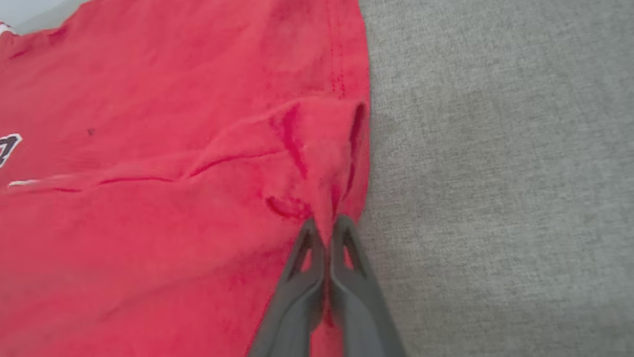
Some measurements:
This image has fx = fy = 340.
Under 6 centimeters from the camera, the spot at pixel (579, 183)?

no

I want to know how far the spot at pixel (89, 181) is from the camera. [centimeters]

17.0 centimeters

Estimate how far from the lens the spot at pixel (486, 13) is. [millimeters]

155 millimeters

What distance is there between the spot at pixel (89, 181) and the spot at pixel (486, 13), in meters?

0.208 meters

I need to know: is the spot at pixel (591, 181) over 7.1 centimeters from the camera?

yes

